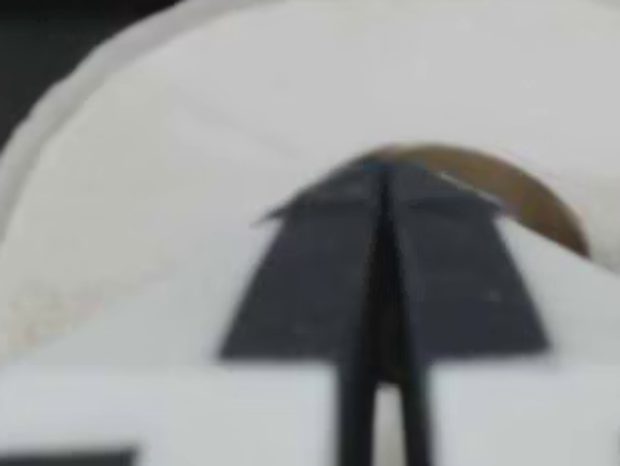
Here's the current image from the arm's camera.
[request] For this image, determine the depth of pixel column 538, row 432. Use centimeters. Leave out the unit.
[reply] 6.5
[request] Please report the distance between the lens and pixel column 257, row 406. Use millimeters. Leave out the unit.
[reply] 68
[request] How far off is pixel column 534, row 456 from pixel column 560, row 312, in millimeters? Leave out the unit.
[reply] 17
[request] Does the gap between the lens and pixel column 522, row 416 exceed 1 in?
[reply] yes
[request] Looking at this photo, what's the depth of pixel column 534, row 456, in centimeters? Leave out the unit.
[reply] 6.4
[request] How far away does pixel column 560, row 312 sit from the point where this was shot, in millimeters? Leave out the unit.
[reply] 79
